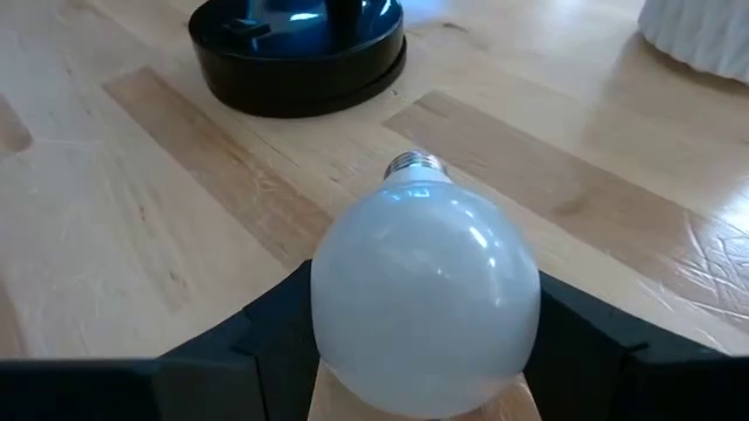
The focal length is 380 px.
| grip width for the lightbulb at 427,290 | 5.0 cm |
| depth to the lightbulb at 427,290 | 7.3 cm |
